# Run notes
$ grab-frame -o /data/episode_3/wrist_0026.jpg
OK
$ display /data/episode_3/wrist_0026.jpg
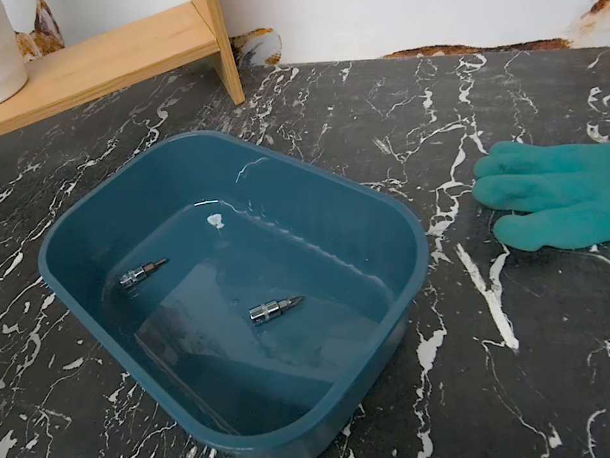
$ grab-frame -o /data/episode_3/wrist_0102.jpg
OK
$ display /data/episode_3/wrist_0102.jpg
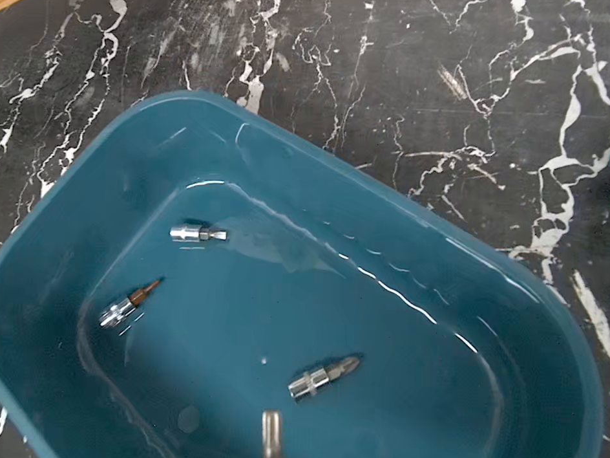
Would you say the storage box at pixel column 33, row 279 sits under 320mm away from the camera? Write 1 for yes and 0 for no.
1
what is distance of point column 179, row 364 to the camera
It's 234mm away.
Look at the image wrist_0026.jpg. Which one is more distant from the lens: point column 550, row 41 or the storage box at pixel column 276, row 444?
Point column 550, row 41 lies farther out.
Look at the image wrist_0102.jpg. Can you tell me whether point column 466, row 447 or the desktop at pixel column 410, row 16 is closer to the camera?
Point column 466, row 447 is nearer.
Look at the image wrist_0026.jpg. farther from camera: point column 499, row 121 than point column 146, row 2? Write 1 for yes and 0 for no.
0
